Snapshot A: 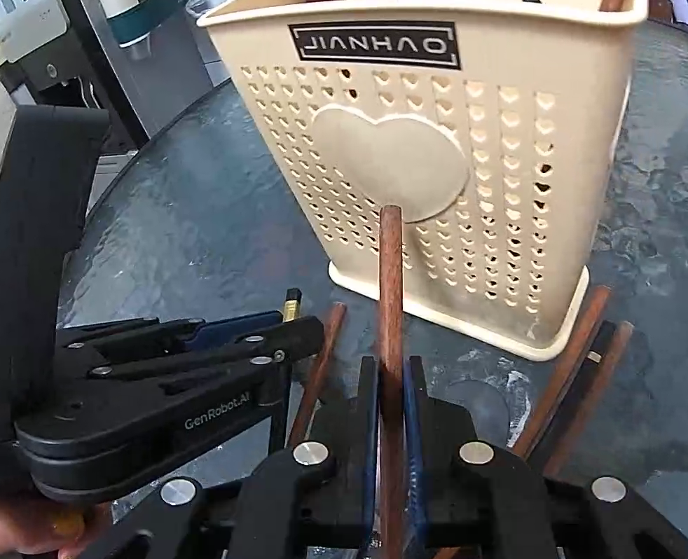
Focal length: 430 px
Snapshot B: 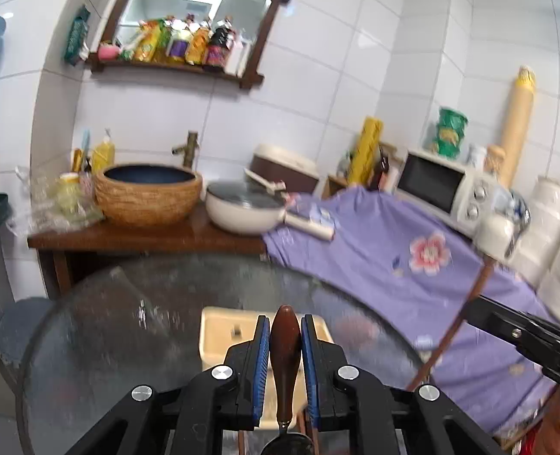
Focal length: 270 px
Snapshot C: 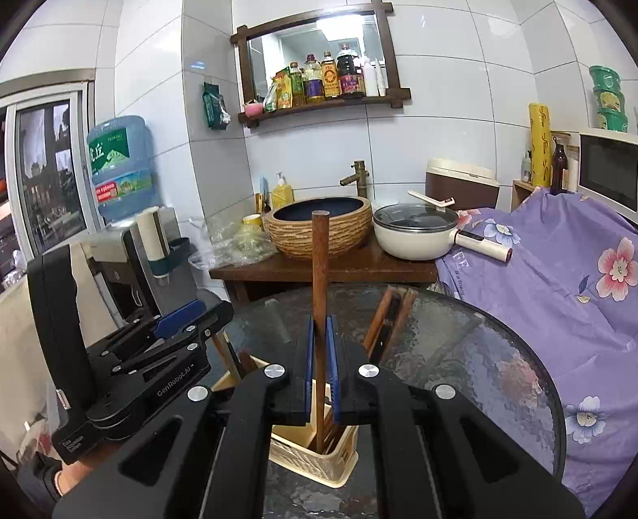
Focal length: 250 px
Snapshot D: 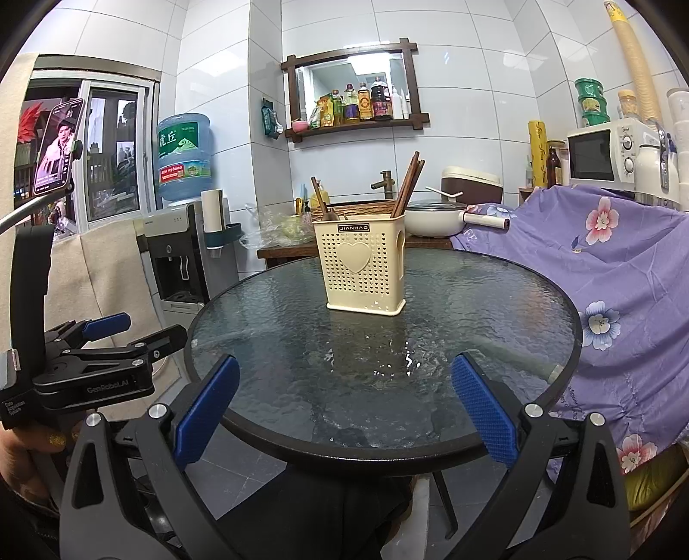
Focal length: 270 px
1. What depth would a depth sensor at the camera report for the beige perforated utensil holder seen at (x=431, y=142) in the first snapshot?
About 11.8 cm.
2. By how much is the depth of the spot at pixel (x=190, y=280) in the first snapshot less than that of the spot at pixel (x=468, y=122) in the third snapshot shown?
53.9 cm.
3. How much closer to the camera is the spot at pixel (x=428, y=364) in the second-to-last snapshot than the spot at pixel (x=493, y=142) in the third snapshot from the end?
55.3 cm.
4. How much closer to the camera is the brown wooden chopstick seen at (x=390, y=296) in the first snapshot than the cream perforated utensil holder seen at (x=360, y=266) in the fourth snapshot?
28.8 cm.
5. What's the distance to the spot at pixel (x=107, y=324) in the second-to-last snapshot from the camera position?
About 79.8 cm.
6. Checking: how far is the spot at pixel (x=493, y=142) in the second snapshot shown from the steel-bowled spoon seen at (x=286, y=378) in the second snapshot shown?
About 142.4 cm.
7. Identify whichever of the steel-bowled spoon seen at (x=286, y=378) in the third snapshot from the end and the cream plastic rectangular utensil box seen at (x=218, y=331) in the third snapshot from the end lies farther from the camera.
The cream plastic rectangular utensil box.
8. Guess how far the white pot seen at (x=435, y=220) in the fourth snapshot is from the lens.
About 91.7 cm.
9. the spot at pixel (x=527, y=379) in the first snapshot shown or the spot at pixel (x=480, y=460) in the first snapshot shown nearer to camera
The spot at pixel (x=480, y=460) in the first snapshot shown.
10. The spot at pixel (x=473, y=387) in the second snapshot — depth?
About 49.6 cm.
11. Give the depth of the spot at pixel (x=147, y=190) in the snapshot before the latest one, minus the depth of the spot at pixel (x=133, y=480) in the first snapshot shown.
67.4 cm.
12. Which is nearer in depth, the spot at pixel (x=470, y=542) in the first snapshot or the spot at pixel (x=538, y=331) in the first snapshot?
The spot at pixel (x=470, y=542) in the first snapshot.
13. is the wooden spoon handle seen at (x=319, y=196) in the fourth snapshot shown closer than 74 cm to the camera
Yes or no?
Yes.
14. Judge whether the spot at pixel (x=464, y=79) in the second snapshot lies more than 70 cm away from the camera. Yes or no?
Yes.
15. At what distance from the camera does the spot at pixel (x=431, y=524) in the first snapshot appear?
About 6.5 cm.
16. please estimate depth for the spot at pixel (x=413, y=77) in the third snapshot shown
About 79.9 cm.
